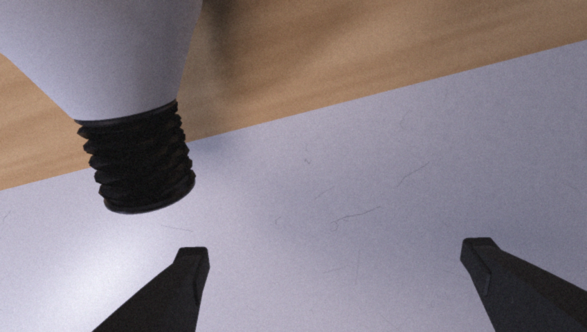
Query: Depth check: which is nearer the camera, the point at 282,271 or the bulb at pixel 113,86? Answer in a sentence.
Result: The bulb at pixel 113,86 sits closer.
Query: Which is farther from the spot the photo was taken from, the point at 235,325 or the point at 516,15? Answer in a sentence.
Result: That's the point at 235,325.
Query: am i right that the point at 374,173 is further from camera than the point at 414,27
Reply YES or NO.
Result: YES
Query: the depth at the point at 349,189? Tell me briefly.
Result: 124 millimetres or so.
